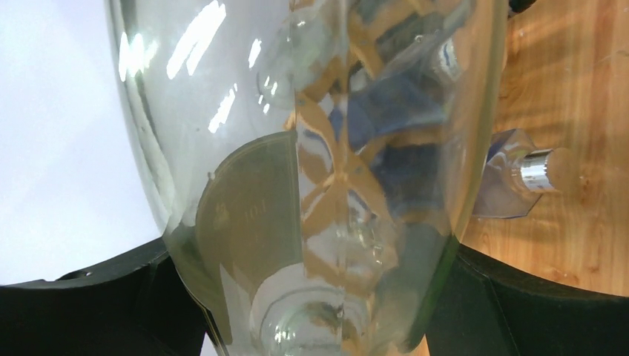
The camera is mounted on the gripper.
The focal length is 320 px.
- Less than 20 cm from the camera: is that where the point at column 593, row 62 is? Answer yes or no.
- no
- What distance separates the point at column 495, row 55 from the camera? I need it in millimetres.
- about 352 mm
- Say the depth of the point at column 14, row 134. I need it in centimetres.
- about 52.4 cm
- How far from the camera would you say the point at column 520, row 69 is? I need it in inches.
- about 14.0 in
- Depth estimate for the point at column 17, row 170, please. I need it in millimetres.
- about 531 mm
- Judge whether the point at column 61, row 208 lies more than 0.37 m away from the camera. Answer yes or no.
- yes
